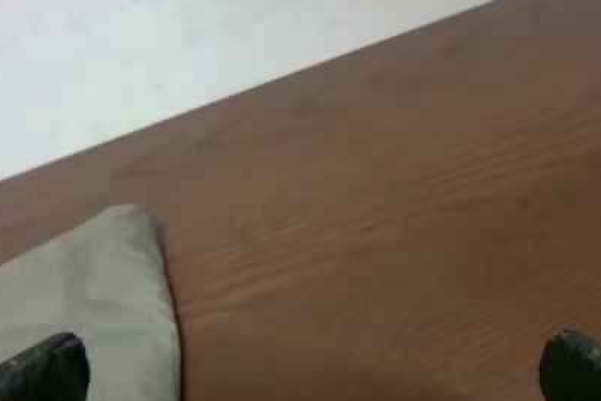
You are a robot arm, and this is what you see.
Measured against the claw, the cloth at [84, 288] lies left.
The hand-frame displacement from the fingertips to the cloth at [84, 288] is 160 mm left, 140 mm down and 200 mm forward.
